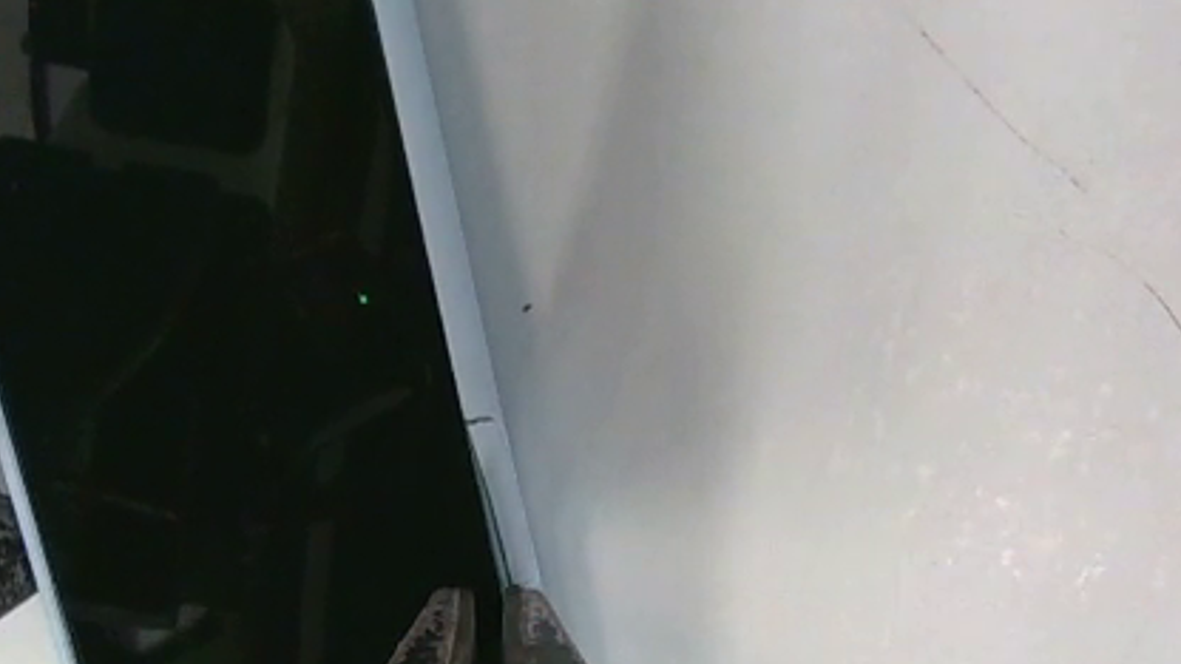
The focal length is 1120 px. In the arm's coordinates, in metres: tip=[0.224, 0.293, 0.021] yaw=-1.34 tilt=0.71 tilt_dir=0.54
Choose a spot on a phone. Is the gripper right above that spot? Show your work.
Phone: at (214, 285)
Spot straight below the gripper: (512, 587)
Gap right in the image ≈ -0.038 m
Gap up in the image ≈ 0.044 m
Image right, in the arm's axes = (cos(yaw), sin(yaw)) = (cos(-1.34), sin(-1.34)) = (0.229, -0.973)
Image up, in the arm's axes = (-sin(yaw), cos(yaw)) = (0.973, 0.229)
Move = gap right * image right + gap up * image up = -0.038 * (0.229, -0.973) + 0.044 * (0.973, 0.229) = (0.034, 0.047) m
New position = tip + move = (0.224, 0.293) + (0.034, 0.047) = (0.258, 0.340) m
Length of the move = sqrt(0.034^2 + 0.047^2) = 0.058 m
Lined up (within 0.02 m)? 0.058 >= 0.02, so no
